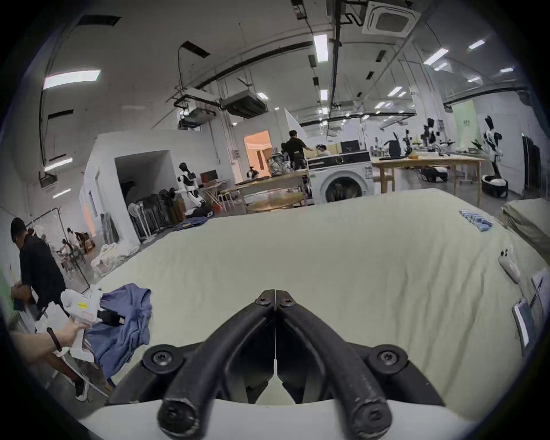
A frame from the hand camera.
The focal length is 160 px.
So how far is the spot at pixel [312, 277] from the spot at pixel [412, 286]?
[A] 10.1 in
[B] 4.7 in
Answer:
A
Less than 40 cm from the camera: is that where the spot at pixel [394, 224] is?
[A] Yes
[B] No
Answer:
B
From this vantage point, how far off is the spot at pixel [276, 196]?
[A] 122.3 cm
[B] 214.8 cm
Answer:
B
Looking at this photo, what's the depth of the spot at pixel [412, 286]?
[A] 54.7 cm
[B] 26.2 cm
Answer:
B
